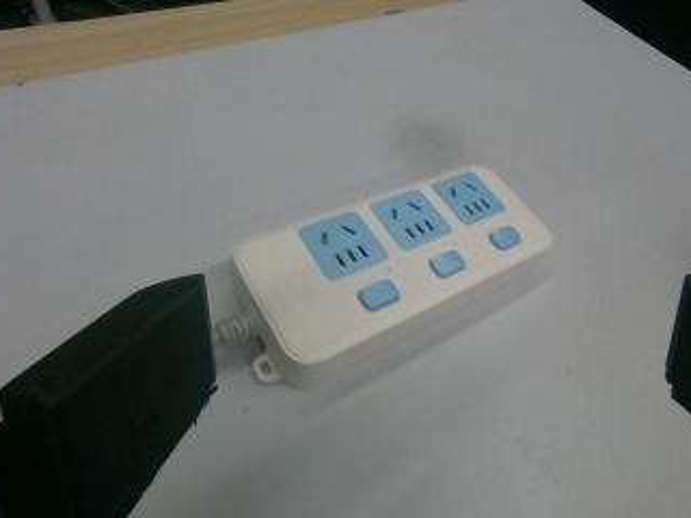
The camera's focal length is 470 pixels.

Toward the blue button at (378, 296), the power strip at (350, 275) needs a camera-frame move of 1.3 centimeters to the right, 1.0 centimeters down and 0.5 centimeters back.
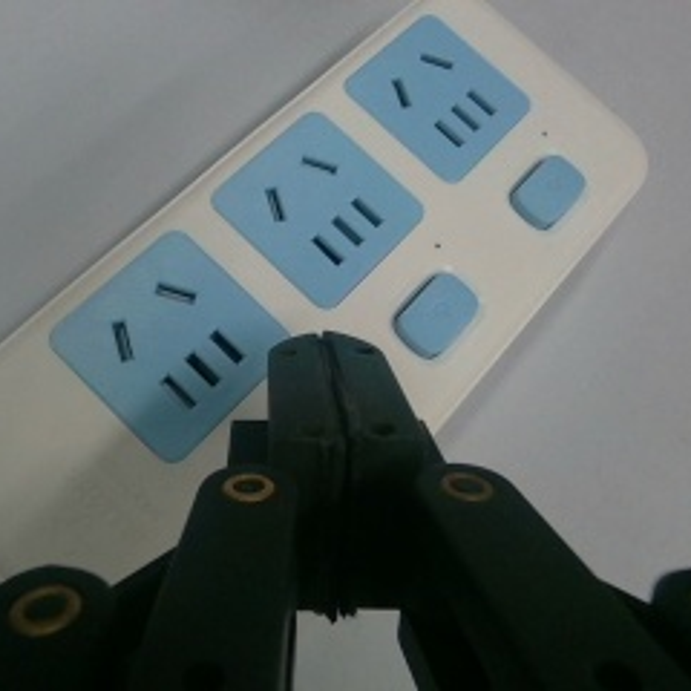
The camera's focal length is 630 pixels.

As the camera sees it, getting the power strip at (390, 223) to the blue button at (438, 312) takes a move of 0.9 centimeters to the right, 1.9 centimeters down and 0.5 centimeters back.
